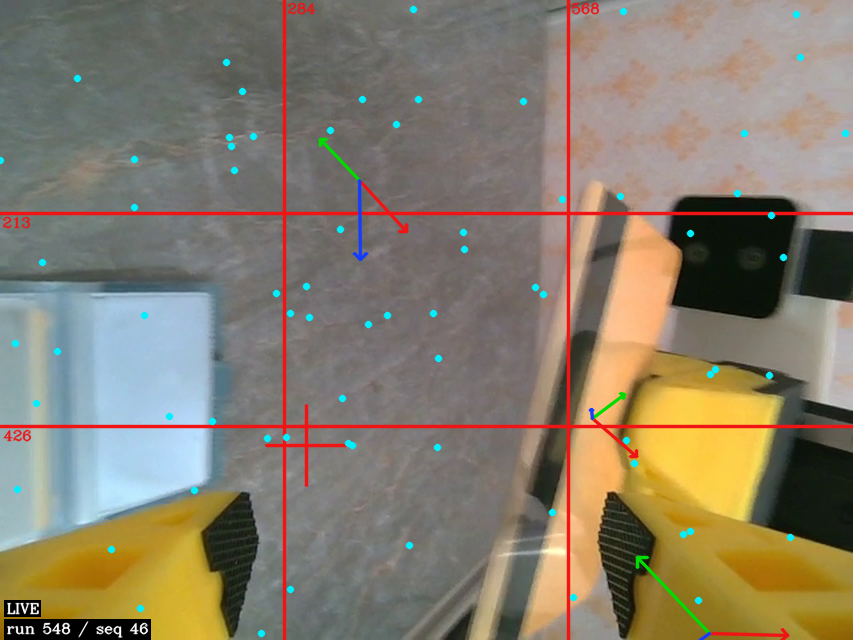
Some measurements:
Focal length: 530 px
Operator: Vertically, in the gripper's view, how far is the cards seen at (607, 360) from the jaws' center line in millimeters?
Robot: up by 20 mm
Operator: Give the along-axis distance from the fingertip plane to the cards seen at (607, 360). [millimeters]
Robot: around 21 mm
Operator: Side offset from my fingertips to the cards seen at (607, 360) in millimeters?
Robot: right by 35 mm
